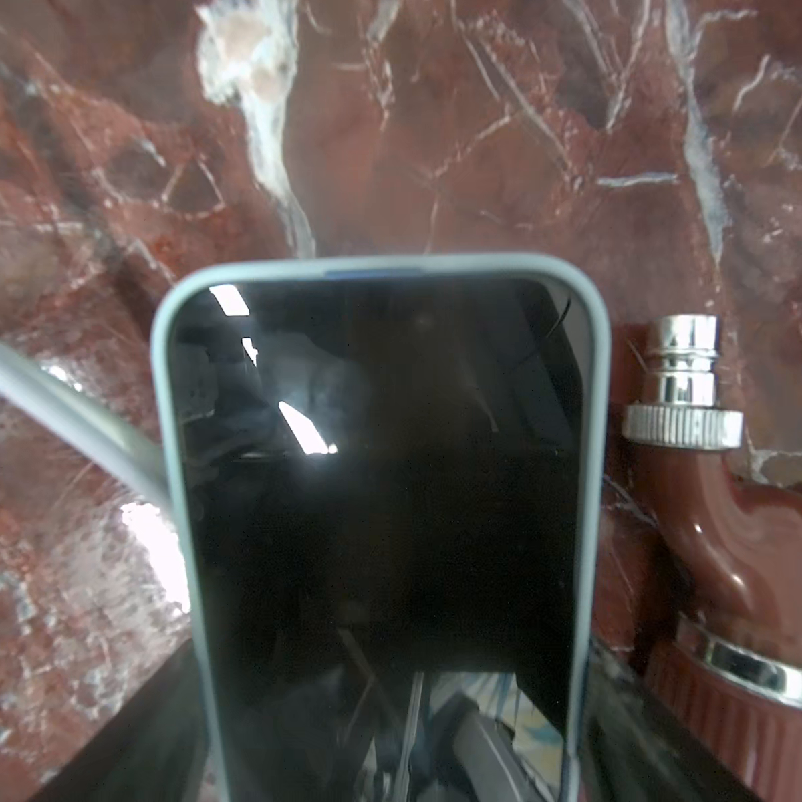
What left/right and up/down correction puts the brown tap dead ahead of the jaws? Tell me briefly. Move the gripper 8.6 cm to the right and 1.4 cm up.
What's the approach-axis offset to the brown tap from the fingertips? Tell me briefly. 1.4 cm or so.
